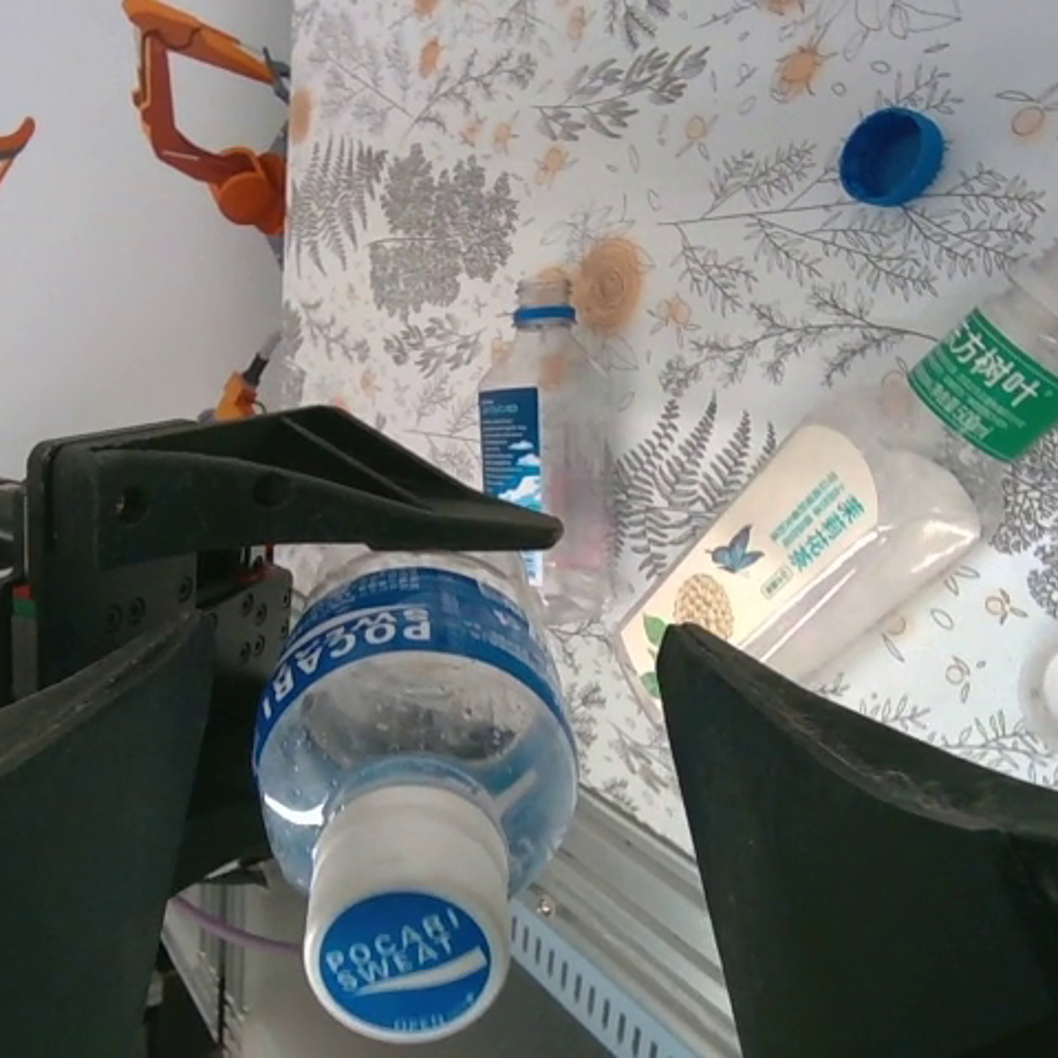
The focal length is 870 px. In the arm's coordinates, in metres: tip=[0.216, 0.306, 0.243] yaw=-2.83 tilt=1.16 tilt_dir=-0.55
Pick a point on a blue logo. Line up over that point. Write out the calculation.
Blue logo: pixel (404, 957)
Where the gripper would land: (1033, 547)
Error right in the picture ≈ 0.024 m (measured parallel to the ground, though from here the point appears left of the landing spot)
Error up in the picture ≈ -0.039 m
Picture right, in the arm's axes = (cos(yaw), sin(yaw)) = (cos(-2.83), sin(-2.83)) = (-0.952, -0.307)
Picture up, in the arm's axes = (-sin(yaw), cos(yaw)) = (0.307, -0.952)
Move = error right * picture right + error up * picture up = 0.024 * (-0.952, -0.307) + (-0.039) * (0.307, -0.952) = (-0.035, 0.030) m
Target = tip + move = (0.216, 0.306) + (-0.035, 0.030) = (0.181, 0.336) m
Length of the move = sqrt((-0.035)^2 + 0.030^2) = 0.046 m
Lined up before moving (within 0.02 m)? 0.046 >= 0.02, so no
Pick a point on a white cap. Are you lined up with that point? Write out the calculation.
White cap: pixel (408, 893)
Where the gripper would land: (1033, 547)
Error right in the picture ≈ 0.025 m (measured parallel to the ground, though from here the point appears left of the landing spot)
Error up in the picture ≈ -0.029 m
Picture right, in the arm's axes = (cos(yaw), sin(yaw)) = (cos(-2.83), sin(-2.83)) = (-0.952, -0.307)
Picture up, in the arm's axes = (-sin(yaw), cos(yaw)) = (0.307, -0.952)
Move = error right * picture right + error up * picture up = 0.025 * (-0.952, -0.307) + (-0.029) * (0.307, -0.952) = (-0.033, 0.020) m
Target = tip + move = (0.216, 0.306) + (-0.033, 0.020) = (0.183, 0.326) m
Length of the move = sqrt((-0.033)^2 + 0.020^2) = 0.039 m
Lined up (within 0.02 m)? 0.039 >= 0.02, so no
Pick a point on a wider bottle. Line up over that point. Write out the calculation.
Wider bottle: pixel (413, 737)
Where the gripper would land: (1033, 547)
Error right in the picture ≈ 0.000 m
Error up in the picture ≈ -0.018 m
Picture right, in the arm's axes = (cos(yaw), sin(yaw)) = (cos(-2.83), sin(-2.83)) = (-0.952, -0.307)
Picture up, in the arm's axes = (-sin(yaw), cos(yaw)) = (0.307, -0.952)
Move = error right * picture right + error up * picture up = 0.000 * (-0.952, -0.307) + (-0.018) * (0.307, -0.952) = (-0.006, 0.017) m
Target = tip + move = (0.216, 0.306) + (-0.006, 0.017) = (0.210, 0.323) m
Length of the move = sqrt((-0.006)^2 + 0.017^2) = 0.018 m
Lined up before moving (within 0.02 m)? 0.018 < 0.02, so yes
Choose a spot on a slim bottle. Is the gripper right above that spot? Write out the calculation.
Slim bottle: pixel (545, 397)
Where the gripper would land: (1033, 547)
Error right in the picture ≈ -0.182 m
Error up in the picture ≈ 0.052 m
Picture right, in the arm's axes = (cos(yaw), sin(yaw)) = (cos(-2.83), sin(-2.83)) = (-0.952, -0.307)
Picture up, in the arm's axes = (-sin(yaw), cos(yaw)) = (0.307, -0.952)
Move = error right * picture right + error up * picture up = -0.182 * (-0.952, -0.307) + 0.052 * (0.307, -0.952) = (0.189, 0.006) m
Target = tip + move = (0.216, 0.306) + (0.189, 0.006) = (0.405, 0.312) m
Length of the move = sqrt(0.189^2 + 0.006^2) = 0.189 m
Lined up (within 0.02 m)? 0.189 >= 0.02, so no
